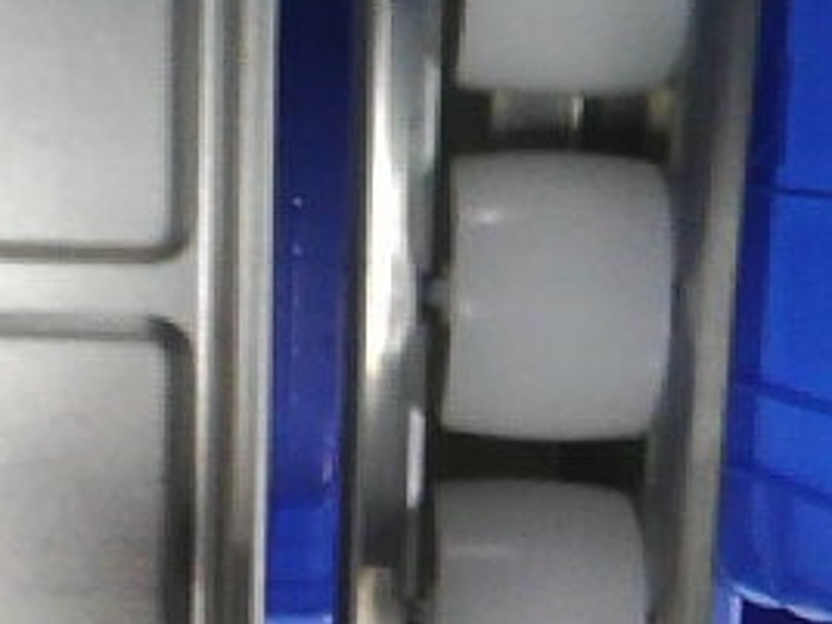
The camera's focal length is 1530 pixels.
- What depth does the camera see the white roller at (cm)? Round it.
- Approximately 16 centimeters
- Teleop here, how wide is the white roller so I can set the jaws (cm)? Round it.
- Approximately 2 centimeters
